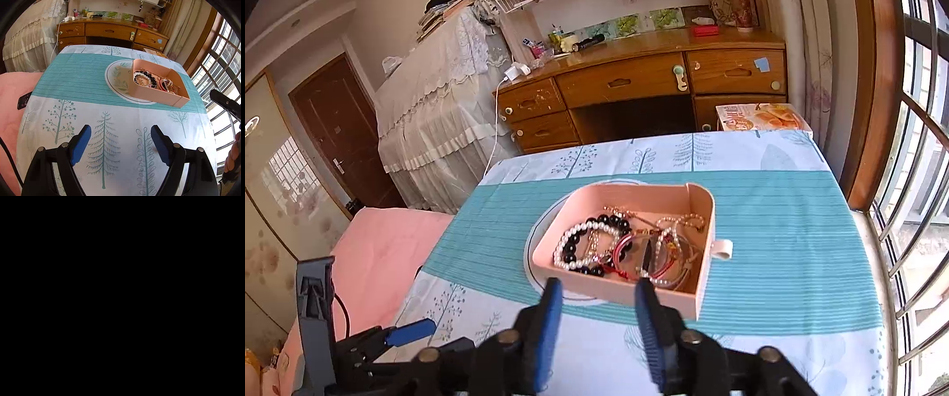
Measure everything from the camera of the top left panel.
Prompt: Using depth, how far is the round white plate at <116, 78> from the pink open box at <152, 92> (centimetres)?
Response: 11.3 centimetres

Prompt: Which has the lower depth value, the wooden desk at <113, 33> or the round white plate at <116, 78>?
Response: the round white plate

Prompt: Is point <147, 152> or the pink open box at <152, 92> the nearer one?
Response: point <147, 152>

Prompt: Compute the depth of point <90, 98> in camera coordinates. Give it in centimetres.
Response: 21.3 centimetres

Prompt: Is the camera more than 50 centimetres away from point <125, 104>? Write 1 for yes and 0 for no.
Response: 0

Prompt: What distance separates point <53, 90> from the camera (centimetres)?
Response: 20.5 centimetres

